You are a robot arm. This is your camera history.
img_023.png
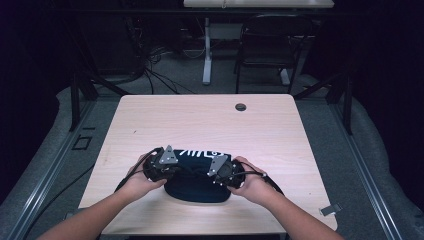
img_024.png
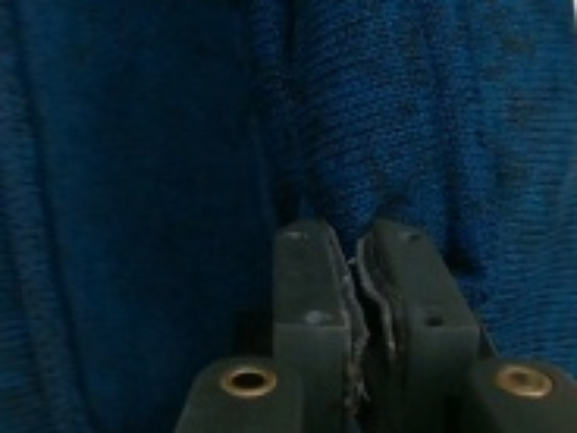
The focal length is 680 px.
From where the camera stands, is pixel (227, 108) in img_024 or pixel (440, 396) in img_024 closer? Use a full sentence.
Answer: Looking at pixel (227, 108) in img_024 and pixel (440, 396) in img_024, the camera sits closer to pixel (440, 396) in img_024.
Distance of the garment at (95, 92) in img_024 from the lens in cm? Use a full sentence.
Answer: The image puts the garment at (95, 92) in img_024 at a depth of 16.3 cm.
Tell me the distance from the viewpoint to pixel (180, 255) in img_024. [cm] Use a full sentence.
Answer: The distance between the lens and pixel (180, 255) in img_024 is 16.4 cm.
